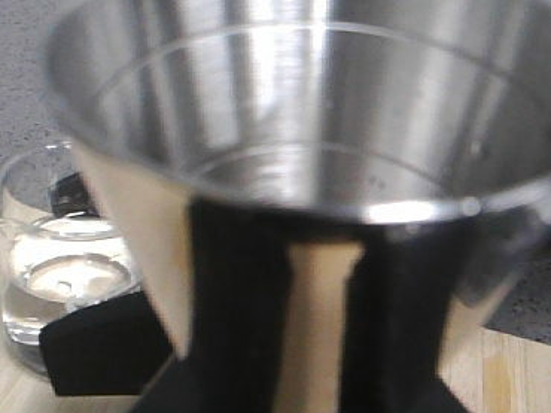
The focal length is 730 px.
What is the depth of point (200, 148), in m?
0.108
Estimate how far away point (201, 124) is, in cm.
10.7
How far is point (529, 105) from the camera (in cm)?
9.6
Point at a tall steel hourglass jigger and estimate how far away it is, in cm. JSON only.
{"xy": [332, 140], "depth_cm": 11.5}
